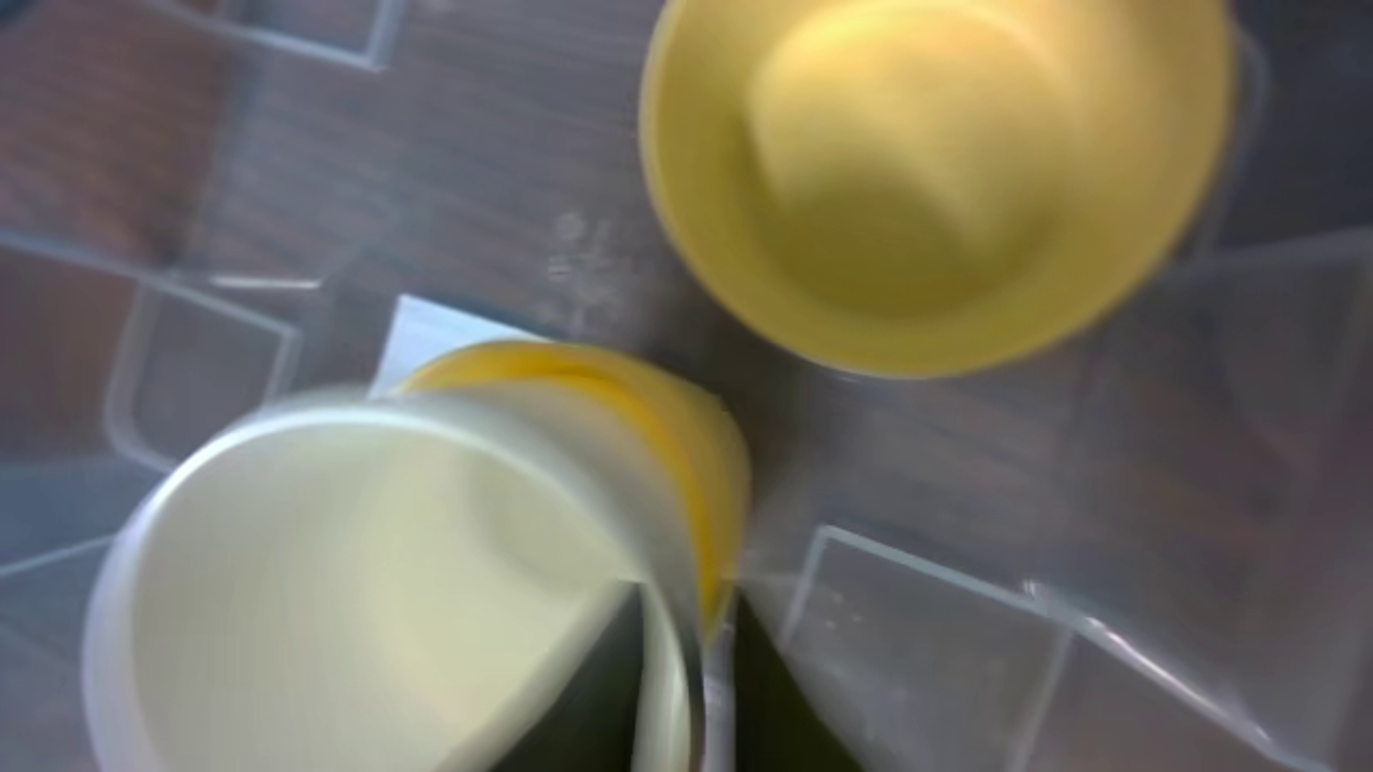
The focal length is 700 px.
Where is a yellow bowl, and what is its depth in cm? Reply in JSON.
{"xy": [932, 174], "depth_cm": 19.6}
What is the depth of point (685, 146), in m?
0.173
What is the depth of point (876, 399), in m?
0.215
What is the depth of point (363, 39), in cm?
25.7
